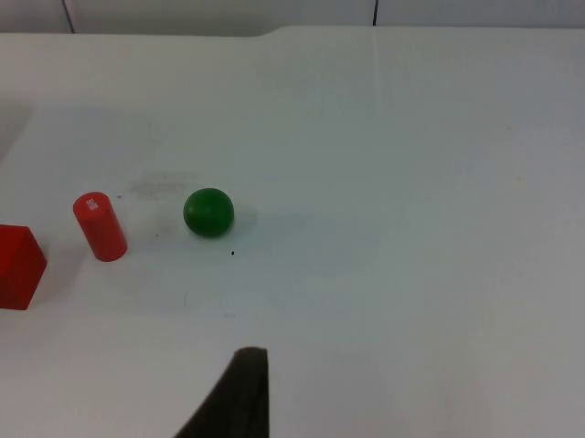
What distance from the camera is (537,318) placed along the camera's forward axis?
44.6 cm

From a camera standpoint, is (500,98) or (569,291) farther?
(500,98)

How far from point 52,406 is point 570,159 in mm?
521

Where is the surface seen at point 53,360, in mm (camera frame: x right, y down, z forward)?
(-178, 95, 422)

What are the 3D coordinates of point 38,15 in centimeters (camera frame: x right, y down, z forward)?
(-32.9, -28.6, 73.3)

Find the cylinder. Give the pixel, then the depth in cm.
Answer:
(101, 227), 44.8 cm

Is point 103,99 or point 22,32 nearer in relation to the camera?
point 103,99

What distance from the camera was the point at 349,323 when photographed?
443 mm

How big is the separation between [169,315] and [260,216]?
12.7cm

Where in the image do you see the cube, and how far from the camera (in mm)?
(18, 265), 433 mm

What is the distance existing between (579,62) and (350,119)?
30.4 centimetres

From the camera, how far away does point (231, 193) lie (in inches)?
21.13

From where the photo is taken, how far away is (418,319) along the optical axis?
1.459ft

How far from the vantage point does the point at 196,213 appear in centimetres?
47.7

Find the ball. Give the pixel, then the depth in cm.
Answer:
(208, 213), 47.5 cm

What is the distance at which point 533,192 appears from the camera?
0.54 metres

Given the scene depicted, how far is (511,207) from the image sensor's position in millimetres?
525

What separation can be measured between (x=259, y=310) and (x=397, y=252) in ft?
0.44

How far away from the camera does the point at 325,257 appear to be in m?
0.49

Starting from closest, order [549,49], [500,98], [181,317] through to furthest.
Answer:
[181,317]
[500,98]
[549,49]
